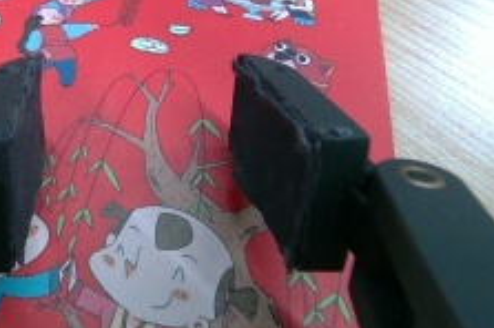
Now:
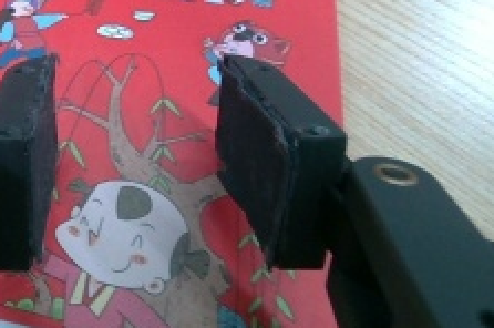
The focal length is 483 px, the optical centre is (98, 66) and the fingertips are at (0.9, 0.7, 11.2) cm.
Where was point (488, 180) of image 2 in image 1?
out of view
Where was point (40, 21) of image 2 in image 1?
[70, 30]
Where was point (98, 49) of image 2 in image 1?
[132, 63]
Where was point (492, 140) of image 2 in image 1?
out of view
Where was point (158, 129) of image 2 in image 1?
[198, 152]
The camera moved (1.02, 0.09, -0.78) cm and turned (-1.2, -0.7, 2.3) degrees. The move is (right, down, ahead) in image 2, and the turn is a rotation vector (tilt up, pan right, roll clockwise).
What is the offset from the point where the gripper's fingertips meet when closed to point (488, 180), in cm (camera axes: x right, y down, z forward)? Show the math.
In image 1: out of view, so can't triangulate
Estimated depth ≈ 11.7 cm
Right of the camera = (x - centre x) · depth / focal length = (488 - 98) · 11.7 / 483 = 9.4 cm
Down from the camera = (y - centre y) · depth / focal length = (180 - 66) · 11.7 / 483 = 2.8 cm
Offset = (right, down, depth) - fingertips = (9.4, 2.8, 11.7) - (0.9, 0.7, 11.2) = (8.5, 2.1, 0.5) cm
Between the fingers? no
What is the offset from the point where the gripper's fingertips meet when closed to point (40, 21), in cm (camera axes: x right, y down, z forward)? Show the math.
In image 1: (70, 30)
Lens distortion: small
With the camera's turn undone = (70, 30) rotated by (1.2, 0.7, -2.3) degrees = (74, 21)
Shift in x = 74 - 40 = 34 px
Pixels from centre = 74 - 98 = -24 px
Depth = (focal length · move right - pixels from centre · move ahead) / shift = (483 · 1.02 - (-24) · (-0.78)) / 34 = (492.66 - 18.72) / 34 = 473.94 / 34 = 13.9 cm
Right of the camera = (x - centre x) · depth / focal length = (40 - 98) · 13.9 / 483 = -1.7 cm
Down from the camera = (y - centre y) · depth / focal length = (21 - 66) · 13.9 / 483 = -1.3 cm
Offset = (right, down, depth) - fingertips = (-1.7, -1.3, 13.9) - (0.9, 0.7, 11.2) = (-2.6, -2.0, 2.7) cm
Between the fingers? no
